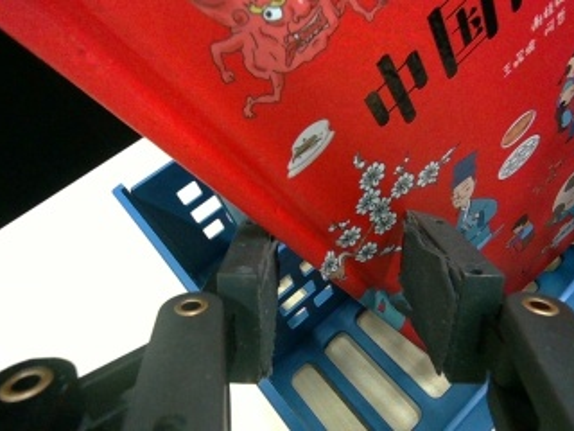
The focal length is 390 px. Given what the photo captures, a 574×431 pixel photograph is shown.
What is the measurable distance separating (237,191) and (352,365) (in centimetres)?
16.2

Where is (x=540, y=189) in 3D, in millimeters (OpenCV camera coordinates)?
(110, -11, 163)

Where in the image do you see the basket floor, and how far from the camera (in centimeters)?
[357,360], 20.7 centimeters

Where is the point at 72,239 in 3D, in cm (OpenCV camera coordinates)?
(-16.8, 1.9, 31.3)

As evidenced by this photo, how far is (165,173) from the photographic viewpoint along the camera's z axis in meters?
0.20

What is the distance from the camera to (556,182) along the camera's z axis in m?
0.17

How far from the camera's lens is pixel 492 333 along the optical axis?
69 mm

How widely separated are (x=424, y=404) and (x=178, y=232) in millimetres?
159

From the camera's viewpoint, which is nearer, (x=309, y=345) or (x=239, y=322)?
(x=239, y=322)

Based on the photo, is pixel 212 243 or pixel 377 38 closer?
pixel 377 38

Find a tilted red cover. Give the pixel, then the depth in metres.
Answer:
(429, 117), 0.091 metres

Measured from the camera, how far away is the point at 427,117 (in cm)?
9.1

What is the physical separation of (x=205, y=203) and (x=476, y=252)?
0.602ft

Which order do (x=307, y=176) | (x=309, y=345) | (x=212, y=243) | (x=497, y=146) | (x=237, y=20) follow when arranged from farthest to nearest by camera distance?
(x=212, y=243), (x=309, y=345), (x=497, y=146), (x=307, y=176), (x=237, y=20)

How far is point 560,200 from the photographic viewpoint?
178 millimetres

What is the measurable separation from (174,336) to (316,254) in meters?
0.04

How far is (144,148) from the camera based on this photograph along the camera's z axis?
36.1 centimetres

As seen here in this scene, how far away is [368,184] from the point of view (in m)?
0.09

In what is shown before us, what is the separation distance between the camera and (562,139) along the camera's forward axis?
149 mm
